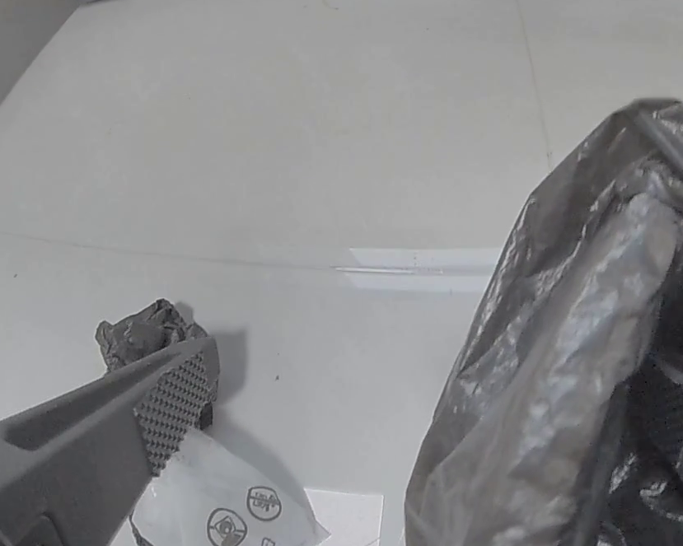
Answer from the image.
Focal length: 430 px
Prompt: How far off is point (351, 291) from whoever took this picture?
A. 0.624 m B. 0.333 m C. 0.178 m
Response: B.

Prompt: How do point (35, 39) and point (180, 295) compare, which is closer to the camera?
A. point (35, 39) B. point (180, 295)
Response: B.

Prompt: How far apart are point (173, 66) and point (180, 295) in real space, point to point?
A. 0.314 m B. 0.623 m
Response: A.

Prompt: Estimate depth: point (194, 88).
A. 0.122 m B. 0.297 m C. 0.190 m D. 0.463 m
Response: D.

Prompt: Check if point (159, 216) is closer to camera than point (173, 66).
A. Yes B. No
Response: A.

Prompt: How far off is point (301, 68) from whoever took this picture?
A. 0.666 m B. 0.439 m
Response: B.

